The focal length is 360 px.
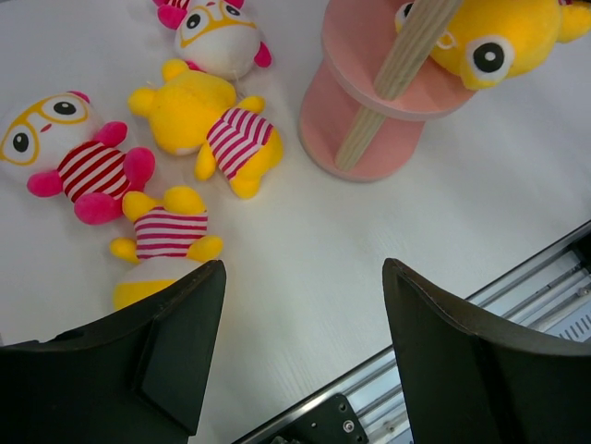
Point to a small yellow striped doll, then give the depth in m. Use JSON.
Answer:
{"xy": [167, 237], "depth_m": 0.409}

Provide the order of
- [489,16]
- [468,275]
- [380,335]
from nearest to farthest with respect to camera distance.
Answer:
[489,16] < [380,335] < [468,275]

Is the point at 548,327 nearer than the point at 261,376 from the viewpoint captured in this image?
No

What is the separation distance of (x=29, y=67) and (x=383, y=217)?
1.807ft

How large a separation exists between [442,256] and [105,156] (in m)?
0.46

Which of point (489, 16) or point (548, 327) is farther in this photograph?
point (548, 327)

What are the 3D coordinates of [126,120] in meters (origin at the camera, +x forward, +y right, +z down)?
(0.508, -0.247, -0.144)

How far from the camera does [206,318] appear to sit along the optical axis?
12.3cm

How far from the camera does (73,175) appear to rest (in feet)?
1.35

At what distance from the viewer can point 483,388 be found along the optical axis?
6.5cm

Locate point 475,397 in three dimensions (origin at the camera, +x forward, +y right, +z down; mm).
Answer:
(69, 34, 34)

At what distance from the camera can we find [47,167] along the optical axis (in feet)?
1.34

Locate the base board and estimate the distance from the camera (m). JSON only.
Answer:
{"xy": [323, 125], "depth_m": 0.512}

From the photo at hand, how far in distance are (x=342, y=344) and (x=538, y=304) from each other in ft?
0.96

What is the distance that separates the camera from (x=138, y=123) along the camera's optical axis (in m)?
0.51

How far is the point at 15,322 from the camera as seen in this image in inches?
16.68

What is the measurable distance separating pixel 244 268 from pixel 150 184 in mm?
171

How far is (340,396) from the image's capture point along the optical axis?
44.5 cm

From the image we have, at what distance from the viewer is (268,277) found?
474 mm
